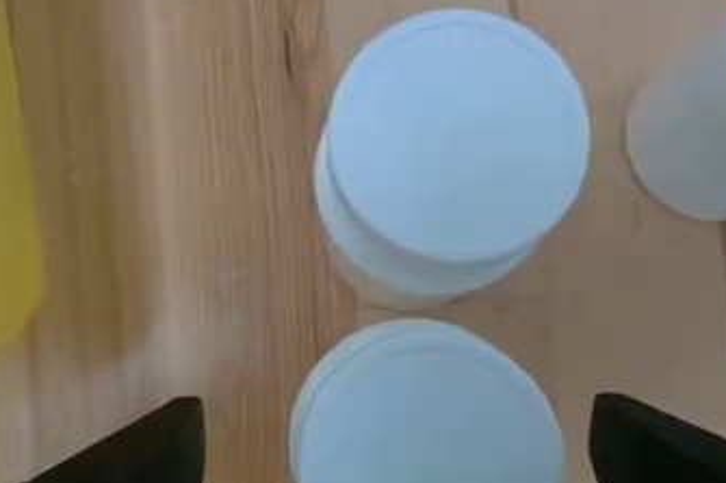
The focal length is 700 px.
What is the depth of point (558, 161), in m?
0.094
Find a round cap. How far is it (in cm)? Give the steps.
Position in the image: (458, 128)
Edges: (330, 136), (588, 136)
Size in the image = 588 - 330 = 258 px
Actual size ≈ 3.5 cm
Depth = focal length × actual size / size in the image = 700 × 3.5 / 258 = 9.5 cm
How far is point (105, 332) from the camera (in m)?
0.164
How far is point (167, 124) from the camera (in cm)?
16.7
